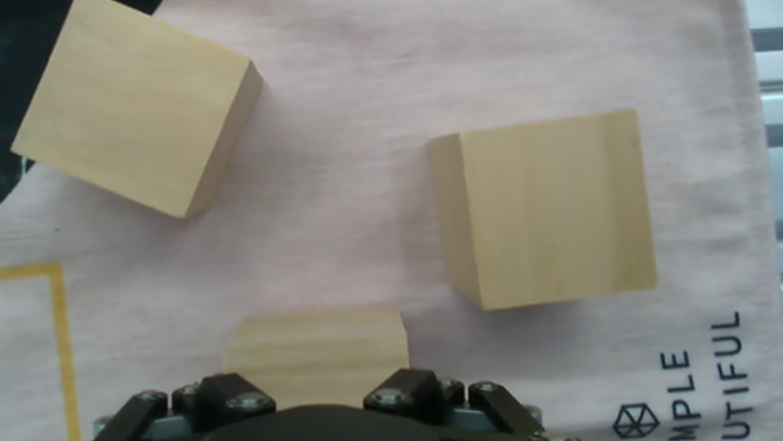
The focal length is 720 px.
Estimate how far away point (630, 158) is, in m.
0.24
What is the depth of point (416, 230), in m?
0.30
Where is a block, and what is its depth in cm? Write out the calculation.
Pixel: (144, 98)
Edge pixels: (107, 187), (174, 27)
Apparent size = √((174 - 107)² + (187 - 27)²) = 173 px
True size ≈ 5.7 cm
Depth = focal length × true size / apparent size = 720 × 5.7 / 173 = 23.7 cm
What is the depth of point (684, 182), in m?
0.29
